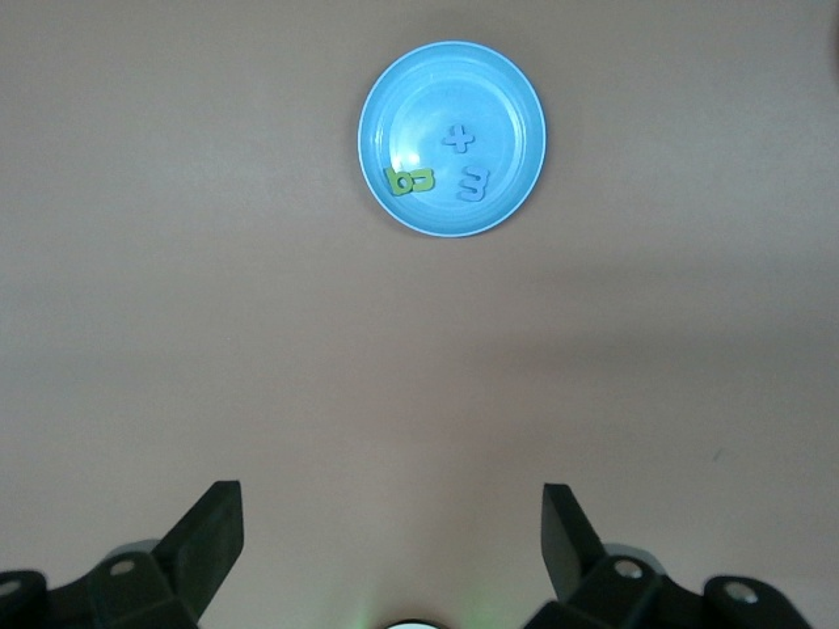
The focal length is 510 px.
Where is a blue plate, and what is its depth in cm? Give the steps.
Pixel: (452, 118)
Edge pixels: (452, 42), (452, 236)
Size in pixels = 236 - 42 = 194 px
Real size ≈ 19.9 cm
Distance = focal length × real size / size in pixels = 510 × 19.9 / 194 = 52.3 cm
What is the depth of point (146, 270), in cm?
59.9
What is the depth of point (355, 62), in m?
0.546
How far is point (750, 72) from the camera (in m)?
0.536
